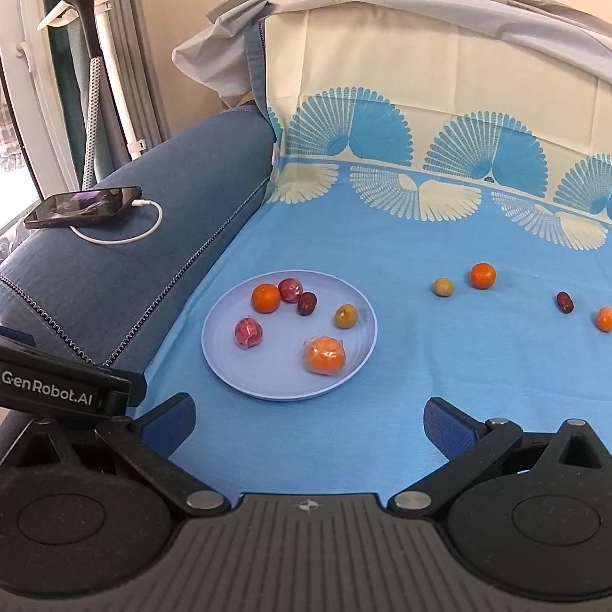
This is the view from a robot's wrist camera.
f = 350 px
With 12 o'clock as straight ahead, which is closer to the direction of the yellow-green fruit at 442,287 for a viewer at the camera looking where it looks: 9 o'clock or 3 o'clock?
3 o'clock.
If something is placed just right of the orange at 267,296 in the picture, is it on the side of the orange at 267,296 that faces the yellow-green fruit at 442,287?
Yes.
